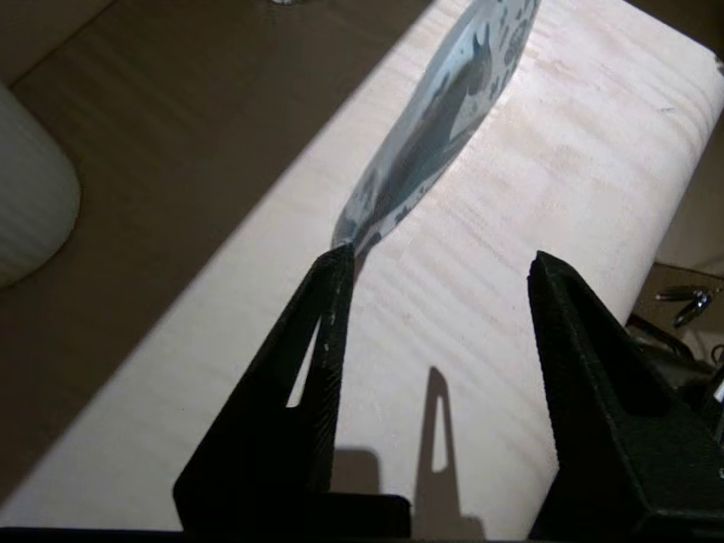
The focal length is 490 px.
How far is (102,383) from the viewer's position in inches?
8.95

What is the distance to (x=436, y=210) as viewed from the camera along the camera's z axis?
26.6 centimetres

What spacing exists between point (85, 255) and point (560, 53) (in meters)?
0.302

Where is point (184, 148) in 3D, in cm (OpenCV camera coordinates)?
(-9.4, -6.6, 27.0)

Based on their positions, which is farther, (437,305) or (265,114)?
(265,114)

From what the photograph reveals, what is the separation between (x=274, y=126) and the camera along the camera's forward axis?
10.96 inches

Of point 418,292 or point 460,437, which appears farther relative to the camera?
point 418,292

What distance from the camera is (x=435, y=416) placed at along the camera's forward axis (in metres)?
0.229

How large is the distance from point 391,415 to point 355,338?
1.58 inches

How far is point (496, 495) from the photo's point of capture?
218 mm

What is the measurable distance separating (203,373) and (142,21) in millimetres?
211

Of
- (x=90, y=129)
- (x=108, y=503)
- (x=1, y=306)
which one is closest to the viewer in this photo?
(x=108, y=503)

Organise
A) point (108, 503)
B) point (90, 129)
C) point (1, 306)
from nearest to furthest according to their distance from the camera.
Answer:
point (108, 503), point (1, 306), point (90, 129)

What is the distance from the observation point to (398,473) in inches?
8.68

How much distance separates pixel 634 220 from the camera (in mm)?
275

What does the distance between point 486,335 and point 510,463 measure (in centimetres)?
6.1

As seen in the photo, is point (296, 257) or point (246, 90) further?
point (246, 90)

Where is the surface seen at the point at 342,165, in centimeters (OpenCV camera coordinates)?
(-1.0, -5.8, 27.3)

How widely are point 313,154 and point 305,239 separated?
0.051 meters

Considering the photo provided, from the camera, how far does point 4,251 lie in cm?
21.9

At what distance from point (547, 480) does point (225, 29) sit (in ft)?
0.997

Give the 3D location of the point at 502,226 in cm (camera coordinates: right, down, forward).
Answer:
(7.7, -2.5, 26.5)

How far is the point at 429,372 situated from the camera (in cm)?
23.6
